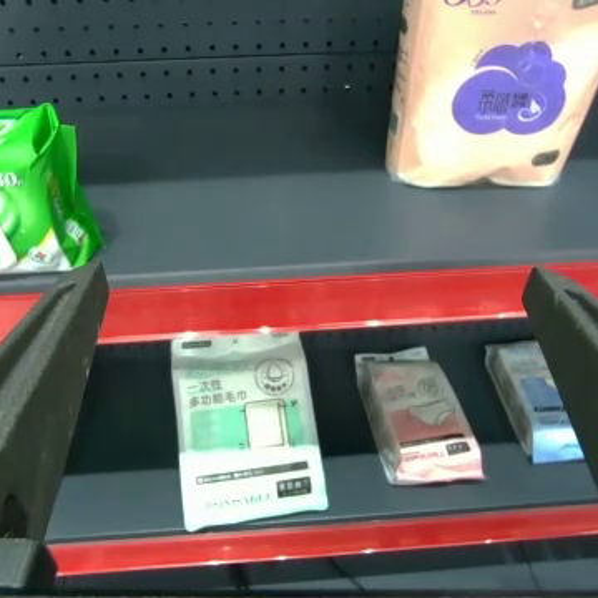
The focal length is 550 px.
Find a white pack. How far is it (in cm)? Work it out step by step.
Pixel: (251, 462)
Endpoints: (180, 436), (312, 419)
Span in pixels = √((312 - 180)² + (436 - 419)²) = 133 px
Actual span ≈ 16.8 cm
Depth = focal length × actual span / span in pixels = 550 × 16.8 / 133 = 69.5 cm
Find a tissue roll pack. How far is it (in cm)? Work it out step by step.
Pixel: (502, 58)
Endpoints: (394, 93), (593, 93)
Span in pixels = 593 - 394 = 199 px
Actual span ≈ 14.8 cm
Depth = focal length × actual span / span in pixels = 550 × 14.8 / 199 = 40.9 cm
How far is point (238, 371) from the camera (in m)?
0.727
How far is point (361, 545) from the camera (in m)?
0.680
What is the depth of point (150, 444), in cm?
79.1
